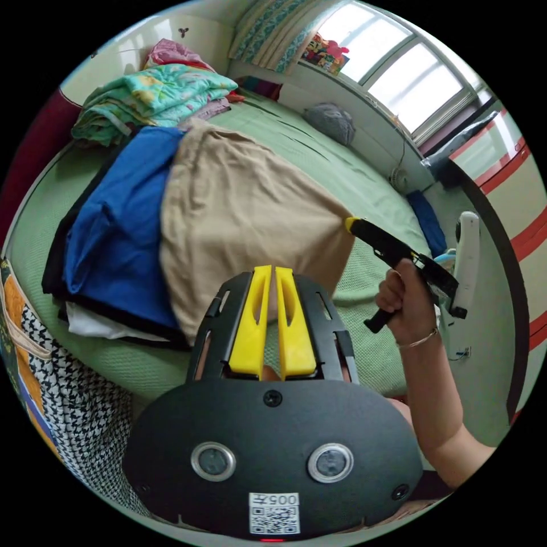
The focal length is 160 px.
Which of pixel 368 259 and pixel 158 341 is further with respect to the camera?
pixel 368 259

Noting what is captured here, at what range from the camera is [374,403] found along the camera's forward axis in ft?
0.139

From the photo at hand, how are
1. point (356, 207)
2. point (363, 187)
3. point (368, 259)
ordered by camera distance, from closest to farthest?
point (368, 259) < point (356, 207) < point (363, 187)

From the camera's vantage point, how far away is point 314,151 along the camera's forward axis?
56.4 cm

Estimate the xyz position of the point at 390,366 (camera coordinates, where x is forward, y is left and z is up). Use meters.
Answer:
(0.330, -0.315, -0.242)

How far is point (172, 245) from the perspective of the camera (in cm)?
15.8

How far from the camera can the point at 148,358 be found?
0.163 metres

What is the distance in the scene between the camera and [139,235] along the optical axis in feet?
0.451

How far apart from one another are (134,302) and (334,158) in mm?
927

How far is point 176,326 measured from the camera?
6.15 inches

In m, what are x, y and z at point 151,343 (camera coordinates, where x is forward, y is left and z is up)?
(0.165, 0.166, -0.087)

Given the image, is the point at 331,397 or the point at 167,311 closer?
the point at 331,397

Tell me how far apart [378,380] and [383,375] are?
0.026 m

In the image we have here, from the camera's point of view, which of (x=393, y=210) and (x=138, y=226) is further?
(x=393, y=210)

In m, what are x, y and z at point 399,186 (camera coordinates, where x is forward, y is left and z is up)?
(1.036, -1.115, 0.822)

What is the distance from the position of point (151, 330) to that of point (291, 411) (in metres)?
0.195

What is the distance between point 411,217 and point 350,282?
1.142 metres

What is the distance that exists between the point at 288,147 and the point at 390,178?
1185 millimetres

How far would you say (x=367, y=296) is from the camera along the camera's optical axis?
0.352 m

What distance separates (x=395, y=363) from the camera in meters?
0.343

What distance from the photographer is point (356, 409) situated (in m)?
0.041

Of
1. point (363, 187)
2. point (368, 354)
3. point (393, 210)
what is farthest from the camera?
point (393, 210)

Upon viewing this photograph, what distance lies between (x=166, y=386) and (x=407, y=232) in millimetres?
1169
